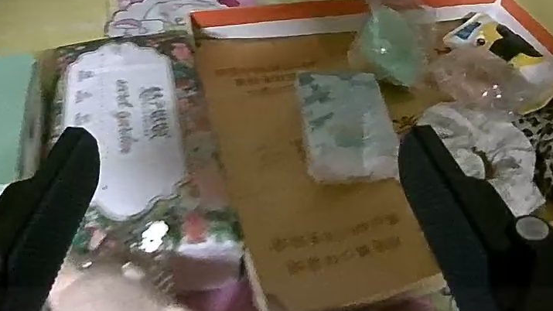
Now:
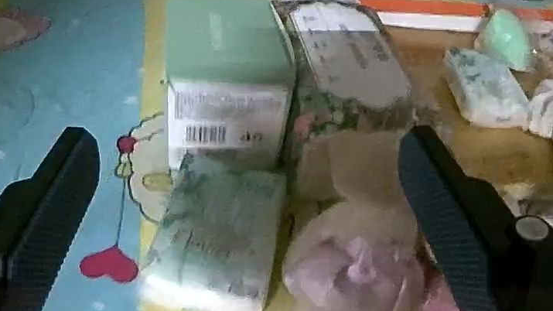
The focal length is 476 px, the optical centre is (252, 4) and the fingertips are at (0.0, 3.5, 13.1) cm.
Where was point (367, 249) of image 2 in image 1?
out of view
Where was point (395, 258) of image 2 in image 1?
out of view
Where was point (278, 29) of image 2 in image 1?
[30, 101]
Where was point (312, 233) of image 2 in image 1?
out of view
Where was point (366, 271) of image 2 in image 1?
out of view
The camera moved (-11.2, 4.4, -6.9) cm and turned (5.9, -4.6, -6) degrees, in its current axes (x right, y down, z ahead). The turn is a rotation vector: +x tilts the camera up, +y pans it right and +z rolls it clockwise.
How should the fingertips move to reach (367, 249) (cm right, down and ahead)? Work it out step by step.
Same point in image 1: out of view, so can't triangulate
Depth ≈ 17.7 cm
Right of the camera ≈ 4.8 cm
Down from the camera ≈ 10.3 cm
From the fingertips = (right, down, depth) − fingertips = (4.8, 10.3, 17.7) − (0.0, 3.5, 13.1) = (4.8, 6.8, 4.6) cm
Would closing now pinch that exact spot? no
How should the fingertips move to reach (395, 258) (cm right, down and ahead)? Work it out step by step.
Same point in image 1: out of view, so can't triangulate
Depth ≈ 17.7 cm
Right of the camera ≈ 6.1 cm
Down from the camera ≈ 10.9 cm
From the fingertips = (right, down, depth) − fingertips = (6.1, 10.9, 17.7) − (0.0, 3.5, 13.1) = (6.1, 7.4, 4.6) cm
Would closing now pinch that exact spot? no
